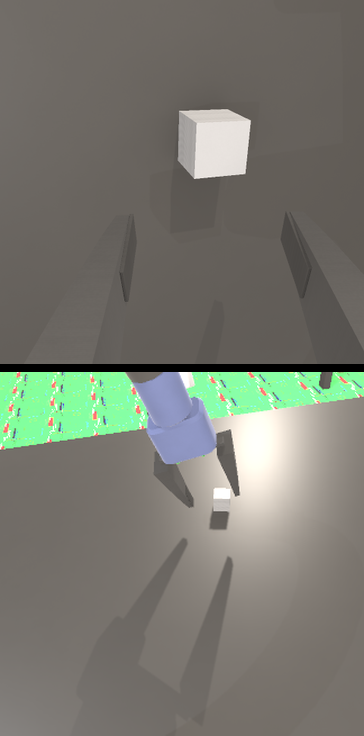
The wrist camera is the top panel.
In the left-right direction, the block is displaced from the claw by 2 millimeters to the right.
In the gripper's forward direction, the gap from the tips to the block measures 22 millimeters.
